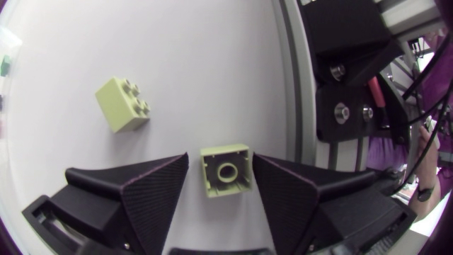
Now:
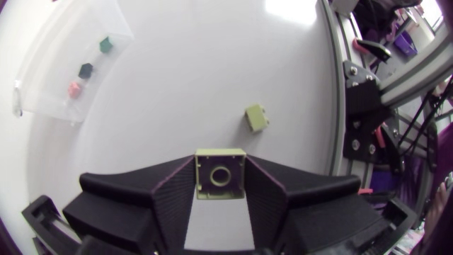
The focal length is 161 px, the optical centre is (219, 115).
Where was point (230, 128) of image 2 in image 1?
[102, 127]
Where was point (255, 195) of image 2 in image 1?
on the gripper
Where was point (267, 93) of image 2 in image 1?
[149, 49]
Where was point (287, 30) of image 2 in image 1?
out of view
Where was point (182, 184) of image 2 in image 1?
on the gripper
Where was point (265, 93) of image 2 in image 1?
[145, 50]
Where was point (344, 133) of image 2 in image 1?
[314, 94]
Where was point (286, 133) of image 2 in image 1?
[194, 112]
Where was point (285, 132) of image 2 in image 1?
[192, 111]
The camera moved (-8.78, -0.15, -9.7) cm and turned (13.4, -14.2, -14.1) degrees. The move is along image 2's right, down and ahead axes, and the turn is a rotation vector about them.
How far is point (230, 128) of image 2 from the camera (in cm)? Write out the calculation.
In image 1: (102, 127)
Lens distortion: too large to triangulate
Depth by eye: about 22.5 cm
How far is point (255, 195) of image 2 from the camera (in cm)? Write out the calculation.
In image 1: it moves with the camera, so can't triangulate
Depth by eye: about 7.6 cm
